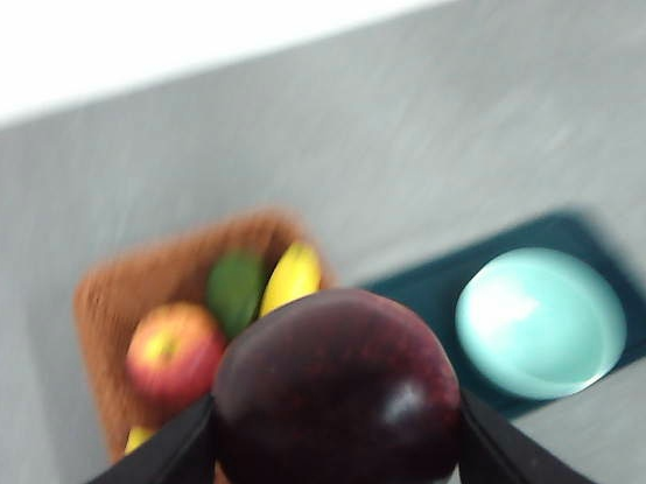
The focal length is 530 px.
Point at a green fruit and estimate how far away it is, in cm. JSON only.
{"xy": [238, 293], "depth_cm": 42.4}
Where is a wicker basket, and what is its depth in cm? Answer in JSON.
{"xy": [110, 314], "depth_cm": 43.0}
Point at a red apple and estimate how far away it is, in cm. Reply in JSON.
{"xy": [174, 350], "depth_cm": 38.7}
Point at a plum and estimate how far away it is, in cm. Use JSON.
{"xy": [335, 437], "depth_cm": 9.2}
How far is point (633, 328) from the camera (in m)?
0.486
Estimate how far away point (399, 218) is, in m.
0.539
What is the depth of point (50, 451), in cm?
42.8
